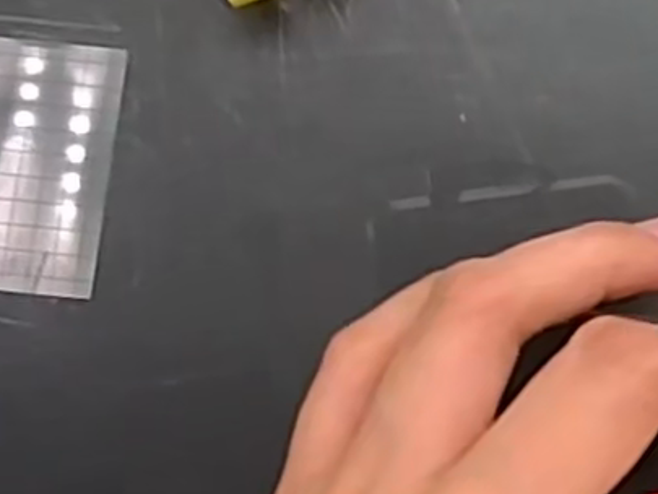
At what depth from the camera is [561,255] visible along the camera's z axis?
0.528 ft

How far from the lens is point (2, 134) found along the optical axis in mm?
2499

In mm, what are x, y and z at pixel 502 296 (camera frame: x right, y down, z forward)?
(26, 7, 155)

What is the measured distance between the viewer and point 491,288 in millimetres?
156

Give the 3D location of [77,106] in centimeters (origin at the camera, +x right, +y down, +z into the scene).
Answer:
(-59.3, -34.1, 247.1)

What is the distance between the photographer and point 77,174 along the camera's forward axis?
100.17 inches

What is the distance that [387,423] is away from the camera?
15.5cm

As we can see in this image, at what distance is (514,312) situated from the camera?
0.512 ft

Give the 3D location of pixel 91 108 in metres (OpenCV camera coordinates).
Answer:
(-0.567, -0.343, 2.507)

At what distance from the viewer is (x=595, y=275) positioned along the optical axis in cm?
16.2

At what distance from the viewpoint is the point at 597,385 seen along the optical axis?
0.472ft

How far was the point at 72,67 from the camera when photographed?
242.7cm
